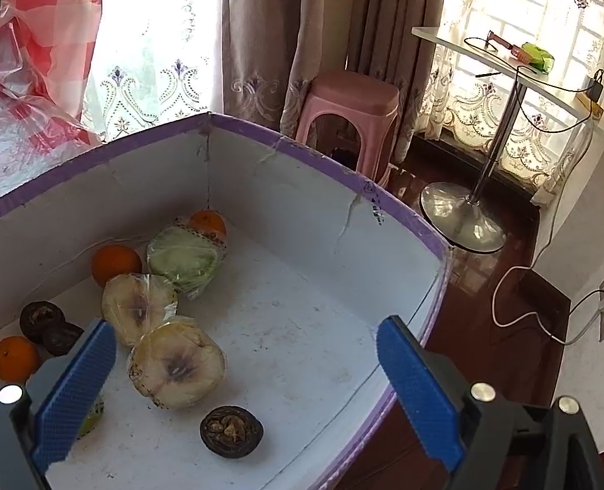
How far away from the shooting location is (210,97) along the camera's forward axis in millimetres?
1102

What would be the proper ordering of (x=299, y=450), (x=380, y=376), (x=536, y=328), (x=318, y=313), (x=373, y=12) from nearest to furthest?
1. (x=299, y=450)
2. (x=380, y=376)
3. (x=318, y=313)
4. (x=536, y=328)
5. (x=373, y=12)

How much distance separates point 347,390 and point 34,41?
498 millimetres

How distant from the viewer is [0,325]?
0.698ft

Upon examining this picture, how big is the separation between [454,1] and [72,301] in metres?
1.553

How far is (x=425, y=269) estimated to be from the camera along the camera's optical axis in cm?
22.7

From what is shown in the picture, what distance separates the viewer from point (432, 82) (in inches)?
51.96

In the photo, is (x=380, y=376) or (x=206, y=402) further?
(x=380, y=376)

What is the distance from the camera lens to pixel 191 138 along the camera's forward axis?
29.0 cm

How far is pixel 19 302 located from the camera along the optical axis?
8.76 inches

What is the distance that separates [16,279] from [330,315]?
10.61 inches

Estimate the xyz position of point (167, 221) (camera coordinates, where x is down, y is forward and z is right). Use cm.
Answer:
(-2.3, 32.7, -13.4)

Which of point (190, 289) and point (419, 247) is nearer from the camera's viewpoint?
point (419, 247)

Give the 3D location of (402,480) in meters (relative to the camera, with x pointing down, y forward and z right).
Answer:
(0.570, 0.680, 0.267)

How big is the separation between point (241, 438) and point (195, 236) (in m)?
0.170

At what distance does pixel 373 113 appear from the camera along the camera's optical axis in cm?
97.6

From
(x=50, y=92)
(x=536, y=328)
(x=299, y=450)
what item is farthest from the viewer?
(x=536, y=328)

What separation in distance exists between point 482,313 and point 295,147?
1.049 m

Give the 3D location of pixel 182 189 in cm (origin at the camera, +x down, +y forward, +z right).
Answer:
(-5.4, 32.0, -11.5)

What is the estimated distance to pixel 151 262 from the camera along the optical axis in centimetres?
25.5

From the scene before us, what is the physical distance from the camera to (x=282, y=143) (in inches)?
10.71

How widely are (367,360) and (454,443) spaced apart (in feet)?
0.693

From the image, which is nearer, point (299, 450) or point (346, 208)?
point (299, 450)
